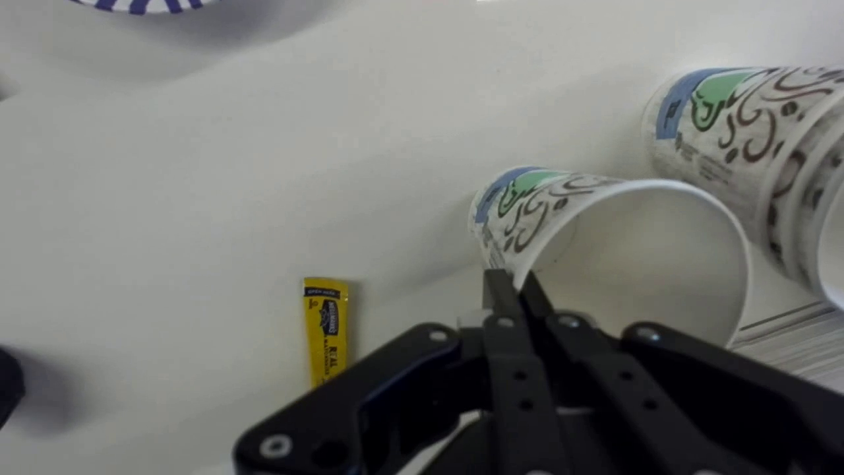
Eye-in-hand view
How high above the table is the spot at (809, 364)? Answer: Approx. 3.7 centimetres
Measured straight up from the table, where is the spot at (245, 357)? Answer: Approx. 0.0 centimetres
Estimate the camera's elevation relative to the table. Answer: Approx. 25.7 centimetres
